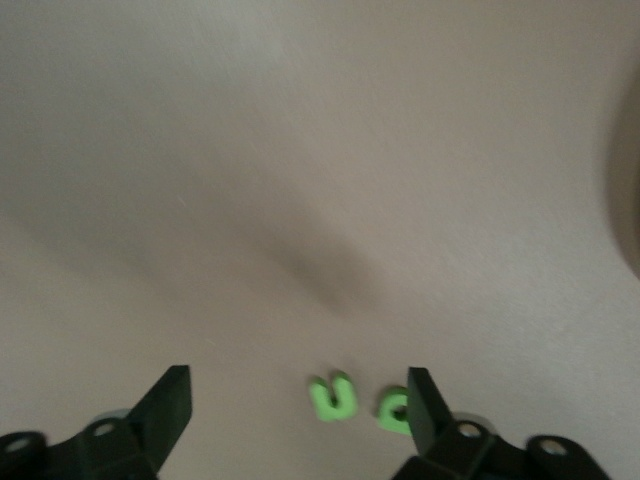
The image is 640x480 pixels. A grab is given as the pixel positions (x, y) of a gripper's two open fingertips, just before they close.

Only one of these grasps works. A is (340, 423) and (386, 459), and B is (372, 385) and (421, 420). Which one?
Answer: B

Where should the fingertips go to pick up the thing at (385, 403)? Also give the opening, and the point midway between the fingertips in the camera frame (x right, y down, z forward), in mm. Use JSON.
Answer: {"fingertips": [[358, 412], [419, 402]], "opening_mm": 36, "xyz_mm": [39, 96, 227]}

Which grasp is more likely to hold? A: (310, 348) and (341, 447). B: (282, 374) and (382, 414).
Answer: A

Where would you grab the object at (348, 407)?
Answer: [[317, 367], [341, 428]]

